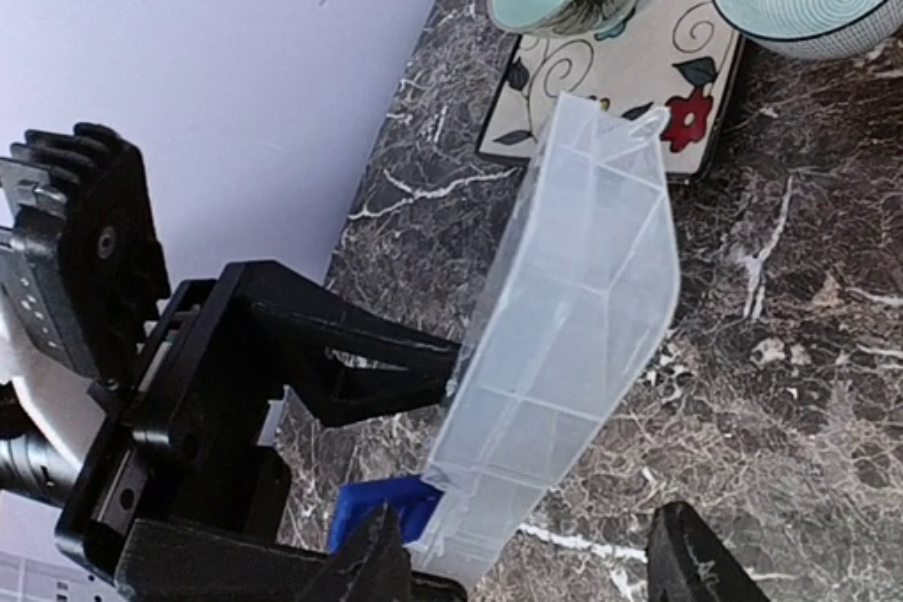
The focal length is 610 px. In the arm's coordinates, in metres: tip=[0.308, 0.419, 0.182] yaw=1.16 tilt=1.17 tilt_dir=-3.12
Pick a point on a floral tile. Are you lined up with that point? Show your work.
Floral tile: pixel (624, 82)
Where the gripper would land if it went straight down: (839, 516)
Error right in the image ~ -0.073 m
Error up in the image ~ 0.260 m
Image right, in the arm's axes = (cos(yaw), sin(yaw)) = (cos(1.16), sin(1.16)) = (0.399, 0.917)
Image up, in the arm's axes = (-sin(yaw), cos(yaw)) = (-0.917, 0.399)
Move = error right * image right + error up * image up = -0.073 * (0.399, 0.917) + 0.260 * (-0.917, 0.399) = (-0.268, 0.037) m
Target = tip + move = (0.308, 0.419) + (-0.268, 0.037) = (0.040, 0.456) m
Length of the move = sqrt((-0.268)**2 + 0.037**2) = 0.271 m
Lined up (within 0.02 m)? 0.271 >= 0.02, so no
